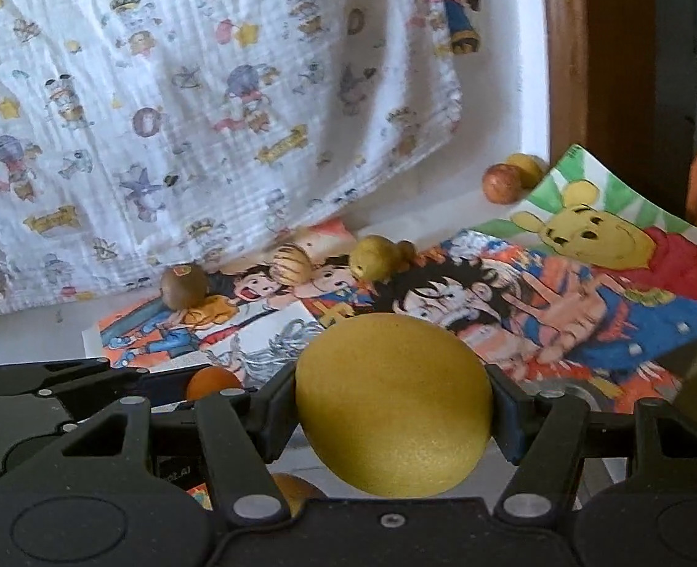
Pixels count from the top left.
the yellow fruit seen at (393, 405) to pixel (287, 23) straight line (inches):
20.1
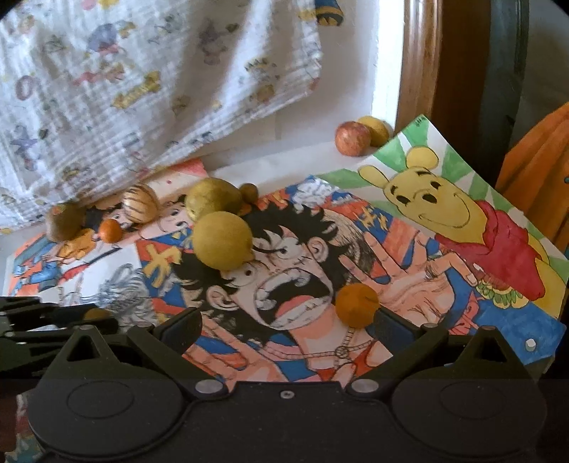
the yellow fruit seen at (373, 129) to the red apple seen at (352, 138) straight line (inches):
2.5
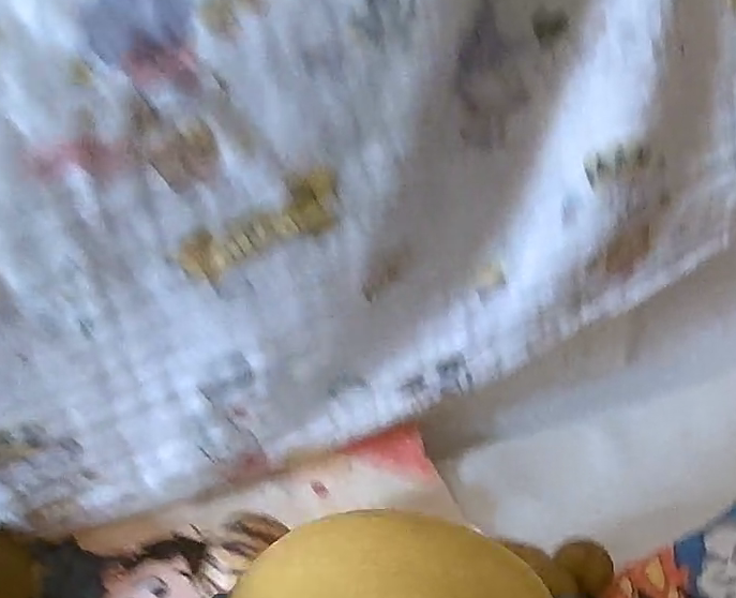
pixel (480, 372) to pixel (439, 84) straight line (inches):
5.7
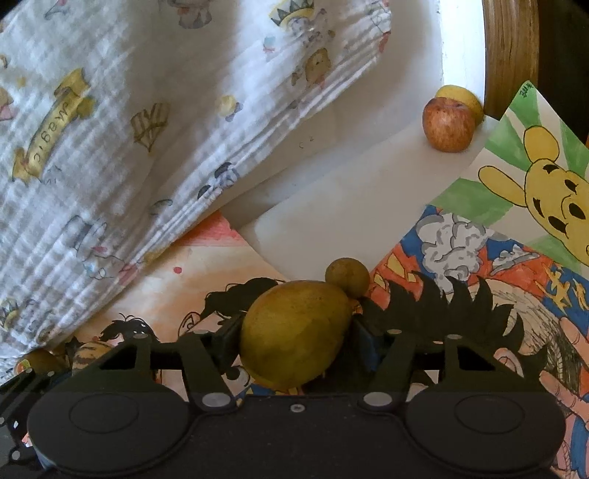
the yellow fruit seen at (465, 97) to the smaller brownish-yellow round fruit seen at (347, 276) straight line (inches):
11.4
